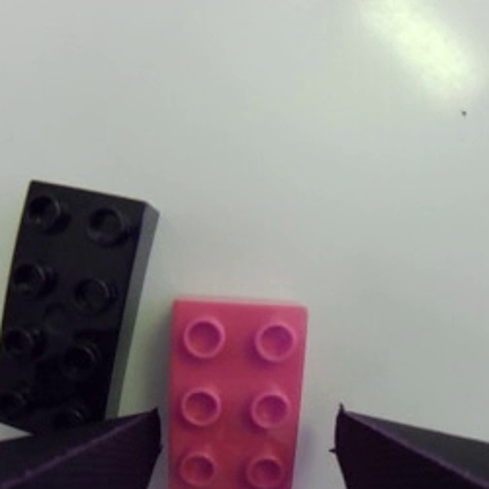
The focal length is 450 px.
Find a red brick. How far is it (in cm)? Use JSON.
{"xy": [239, 378], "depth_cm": 11.5}
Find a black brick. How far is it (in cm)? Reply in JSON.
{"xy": [73, 306], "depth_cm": 9.7}
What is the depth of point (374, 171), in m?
0.117
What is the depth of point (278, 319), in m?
0.112
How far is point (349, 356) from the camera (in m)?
0.122
